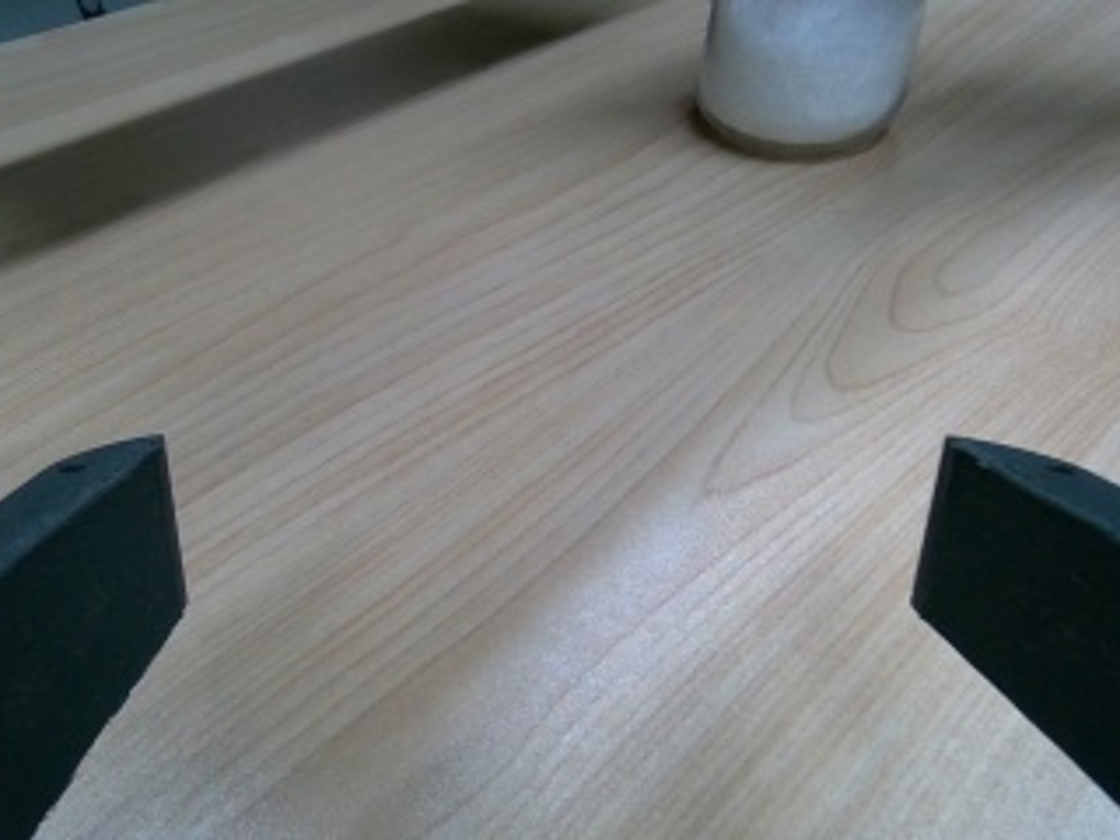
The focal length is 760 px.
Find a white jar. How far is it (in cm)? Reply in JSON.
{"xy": [806, 68], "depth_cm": 18.4}
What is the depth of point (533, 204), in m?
0.192
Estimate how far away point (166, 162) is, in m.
0.223
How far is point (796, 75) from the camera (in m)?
0.185
